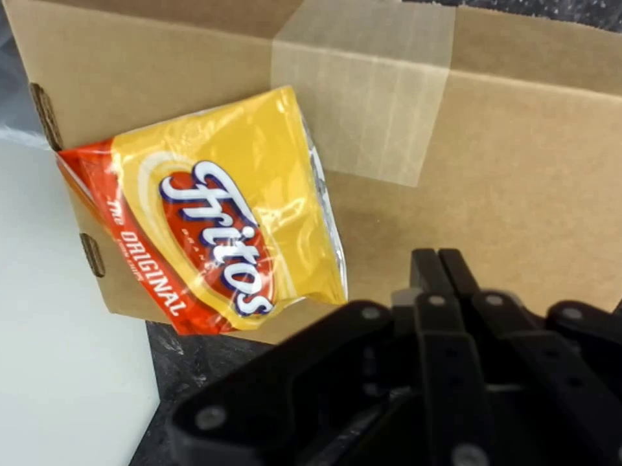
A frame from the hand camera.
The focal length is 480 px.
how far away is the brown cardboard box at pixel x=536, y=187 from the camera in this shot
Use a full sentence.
The brown cardboard box at pixel x=536, y=187 has a depth from the camera of 21.5 cm.
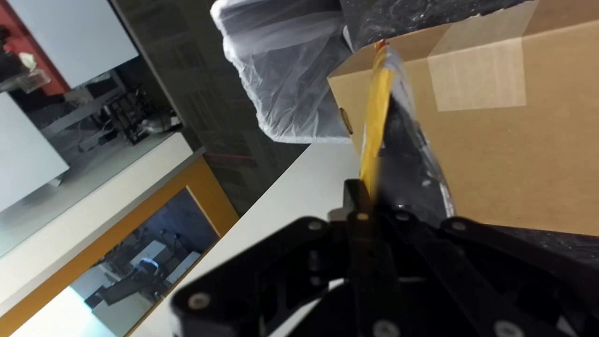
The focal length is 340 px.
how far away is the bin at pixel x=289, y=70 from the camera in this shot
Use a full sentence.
The bin at pixel x=289, y=70 has a depth from the camera of 93.8 cm.
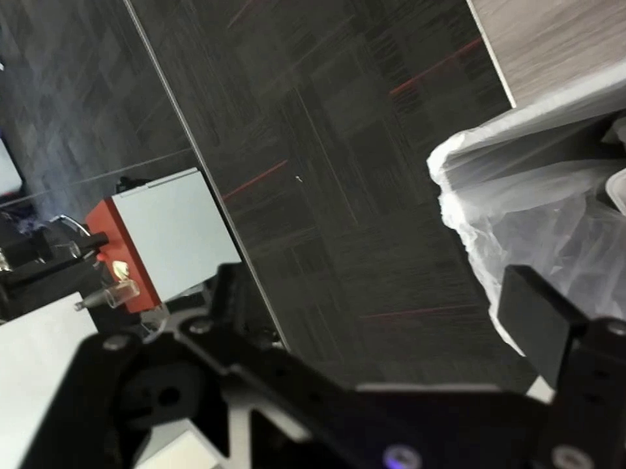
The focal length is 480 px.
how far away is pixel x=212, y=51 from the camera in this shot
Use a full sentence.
Pixel x=212, y=51 has a depth from the camera of 228.2 cm.
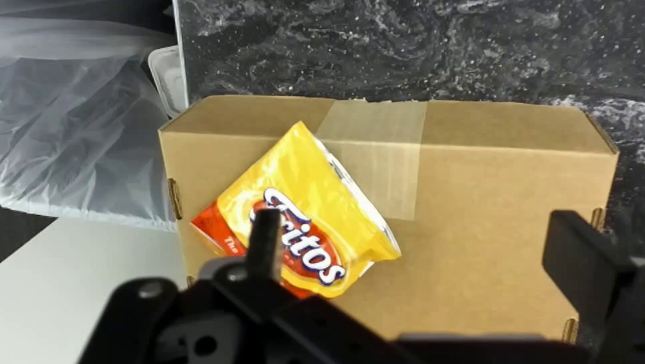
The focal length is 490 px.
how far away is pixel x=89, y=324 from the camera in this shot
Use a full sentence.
Pixel x=89, y=324 has a depth from the camera of 88.4 cm.
